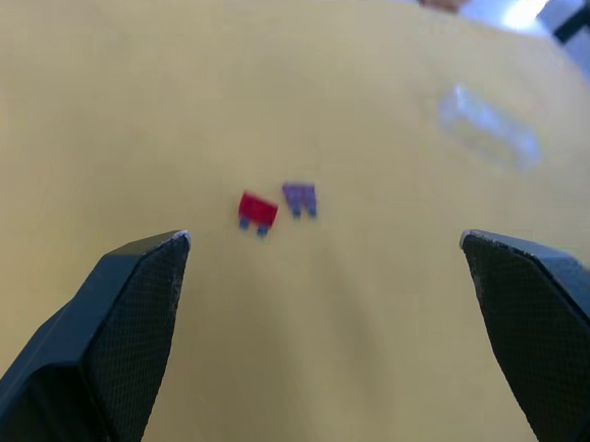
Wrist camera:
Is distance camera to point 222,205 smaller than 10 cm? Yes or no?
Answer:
No.
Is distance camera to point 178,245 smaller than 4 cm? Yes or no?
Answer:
No.
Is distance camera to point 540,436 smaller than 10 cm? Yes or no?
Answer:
Yes.
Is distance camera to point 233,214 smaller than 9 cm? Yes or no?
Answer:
No.
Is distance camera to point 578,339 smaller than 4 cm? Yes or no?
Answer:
No.
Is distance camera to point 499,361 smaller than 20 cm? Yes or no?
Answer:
Yes.
